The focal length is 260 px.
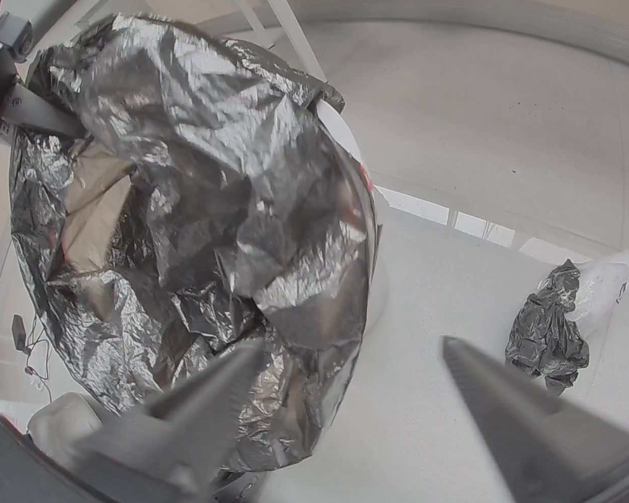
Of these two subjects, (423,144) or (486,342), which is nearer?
(486,342)

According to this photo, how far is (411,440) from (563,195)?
38.8cm

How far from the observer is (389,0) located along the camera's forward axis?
0.436m

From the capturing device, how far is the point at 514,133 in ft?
1.037

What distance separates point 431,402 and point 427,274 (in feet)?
0.535

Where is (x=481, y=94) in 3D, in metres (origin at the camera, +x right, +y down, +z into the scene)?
(0.295, -0.272, 0.354)

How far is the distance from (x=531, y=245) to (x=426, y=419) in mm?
259

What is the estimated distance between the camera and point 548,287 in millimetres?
230

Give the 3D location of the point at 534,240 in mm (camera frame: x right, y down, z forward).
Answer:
(288, -3, 277)

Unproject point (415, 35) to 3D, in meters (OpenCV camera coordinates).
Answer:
(0.227, -0.496, 0.450)

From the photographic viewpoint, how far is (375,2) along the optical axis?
46.4 centimetres

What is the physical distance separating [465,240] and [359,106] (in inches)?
12.67

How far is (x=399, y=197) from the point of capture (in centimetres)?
37.2

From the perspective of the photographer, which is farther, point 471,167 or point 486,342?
point 471,167

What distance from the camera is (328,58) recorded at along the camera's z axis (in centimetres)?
53.5

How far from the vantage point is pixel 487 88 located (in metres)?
0.351

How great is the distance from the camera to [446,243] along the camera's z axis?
328 mm

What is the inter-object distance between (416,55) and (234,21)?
2.464 ft

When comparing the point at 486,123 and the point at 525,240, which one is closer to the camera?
the point at 525,240

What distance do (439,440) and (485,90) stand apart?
0.548 metres

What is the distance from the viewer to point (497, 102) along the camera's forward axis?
33.8 centimetres
